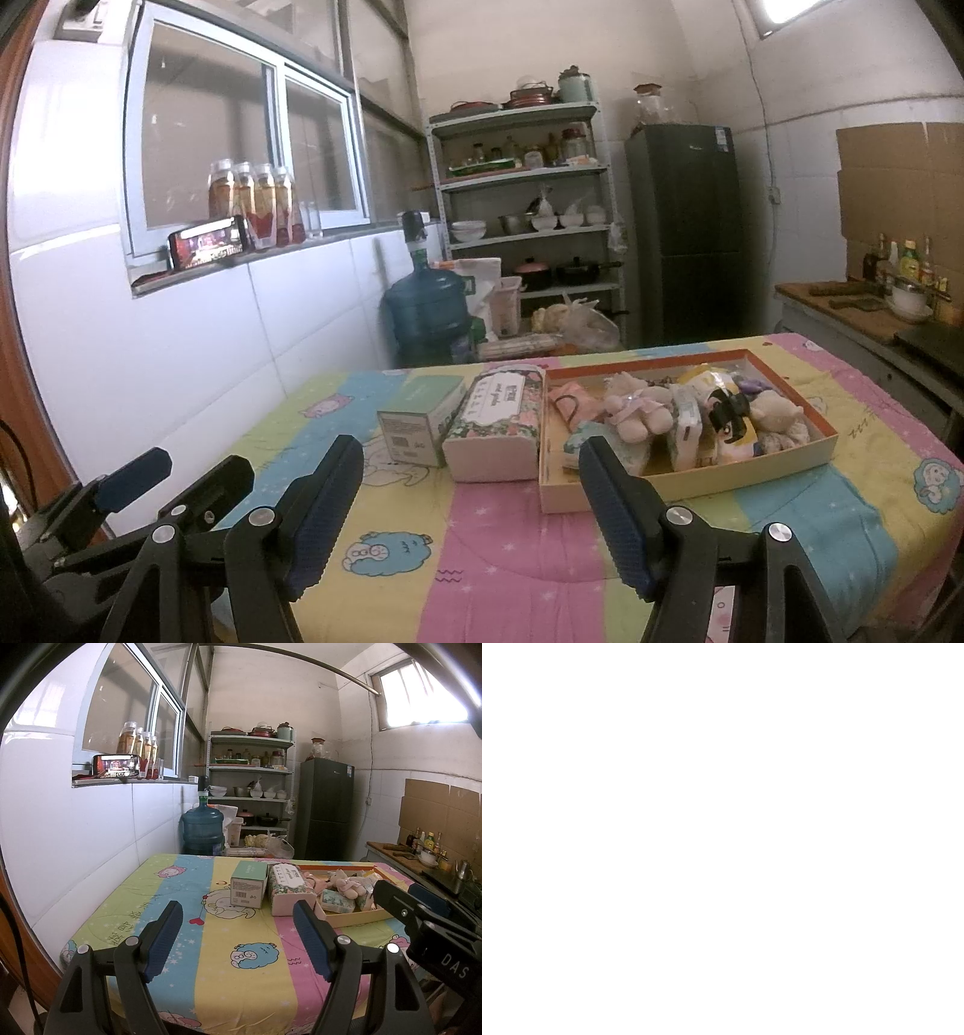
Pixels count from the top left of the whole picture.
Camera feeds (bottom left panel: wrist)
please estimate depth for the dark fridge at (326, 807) 187.3 cm
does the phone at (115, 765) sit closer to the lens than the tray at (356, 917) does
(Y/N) N
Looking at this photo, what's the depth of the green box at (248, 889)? 34.9 cm
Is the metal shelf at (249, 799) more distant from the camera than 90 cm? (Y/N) Y
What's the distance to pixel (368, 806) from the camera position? 173.3 cm
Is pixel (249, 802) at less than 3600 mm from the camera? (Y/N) Y
